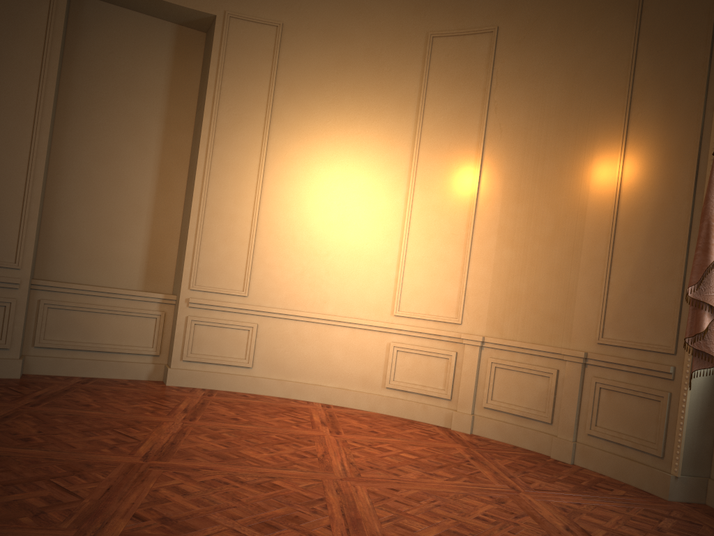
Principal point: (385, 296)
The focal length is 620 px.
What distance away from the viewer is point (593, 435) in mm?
4757

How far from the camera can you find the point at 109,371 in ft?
20.0

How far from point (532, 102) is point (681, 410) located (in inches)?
116

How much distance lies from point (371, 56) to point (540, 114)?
1892mm

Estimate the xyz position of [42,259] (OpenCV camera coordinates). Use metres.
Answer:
(-3.36, -0.36, 6.06)

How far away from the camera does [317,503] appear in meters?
3.19

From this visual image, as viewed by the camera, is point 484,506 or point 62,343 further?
point 62,343

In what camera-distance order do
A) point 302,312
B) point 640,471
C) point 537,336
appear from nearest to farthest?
point 640,471 < point 537,336 < point 302,312

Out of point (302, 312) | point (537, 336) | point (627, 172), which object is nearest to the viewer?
point (627, 172)

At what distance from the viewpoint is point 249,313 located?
20.6ft

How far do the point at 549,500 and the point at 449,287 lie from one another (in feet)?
8.26

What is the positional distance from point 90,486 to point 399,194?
158 inches

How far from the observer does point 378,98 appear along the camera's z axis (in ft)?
20.5

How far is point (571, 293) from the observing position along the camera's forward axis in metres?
5.09

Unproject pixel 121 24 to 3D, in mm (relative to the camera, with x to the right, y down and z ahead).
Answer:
(-2683, -2768, 6287)

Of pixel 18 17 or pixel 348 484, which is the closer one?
pixel 348 484

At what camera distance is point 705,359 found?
4.09 meters

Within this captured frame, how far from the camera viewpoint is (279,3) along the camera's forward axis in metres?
6.32

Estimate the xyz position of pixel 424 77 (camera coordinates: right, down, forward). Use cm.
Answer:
(38, -215, 610)

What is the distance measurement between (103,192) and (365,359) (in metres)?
3.15

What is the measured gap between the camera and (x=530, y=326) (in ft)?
17.5

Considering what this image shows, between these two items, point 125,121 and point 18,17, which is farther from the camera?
point 125,121

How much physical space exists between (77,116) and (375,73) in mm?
2994
